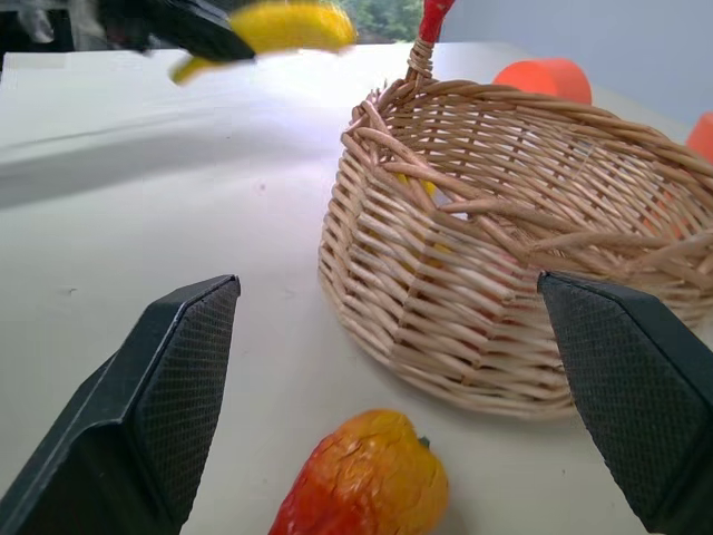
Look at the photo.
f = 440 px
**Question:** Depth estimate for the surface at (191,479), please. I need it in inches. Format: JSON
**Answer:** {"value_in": 2.8}

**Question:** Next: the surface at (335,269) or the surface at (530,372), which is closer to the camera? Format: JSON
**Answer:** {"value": "surface at (530,372)"}

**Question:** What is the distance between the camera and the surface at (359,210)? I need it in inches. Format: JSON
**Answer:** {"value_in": 7.7}

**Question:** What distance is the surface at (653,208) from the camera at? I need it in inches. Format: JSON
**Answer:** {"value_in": 9.9}

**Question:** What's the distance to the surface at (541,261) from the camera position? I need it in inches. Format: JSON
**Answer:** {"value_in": 5.9}

